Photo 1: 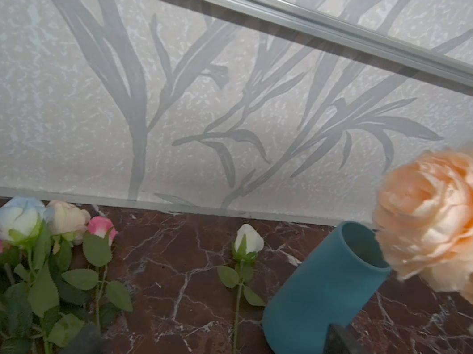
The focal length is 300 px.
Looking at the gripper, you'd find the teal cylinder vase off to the right in this shot.
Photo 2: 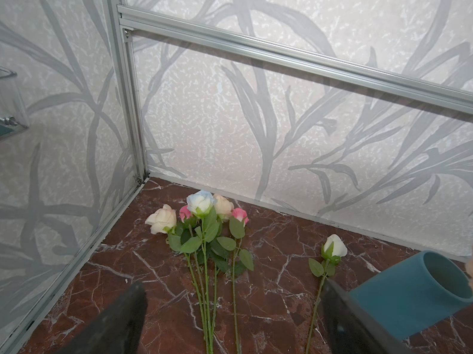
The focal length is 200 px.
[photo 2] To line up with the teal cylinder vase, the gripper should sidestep right.
